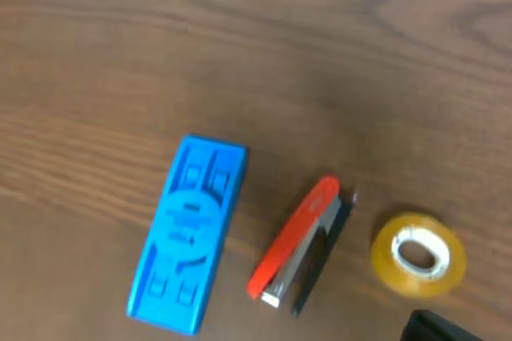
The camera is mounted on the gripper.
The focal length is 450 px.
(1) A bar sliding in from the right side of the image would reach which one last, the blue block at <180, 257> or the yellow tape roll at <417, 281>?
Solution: the blue block
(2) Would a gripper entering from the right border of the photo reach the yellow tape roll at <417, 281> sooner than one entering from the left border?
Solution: yes
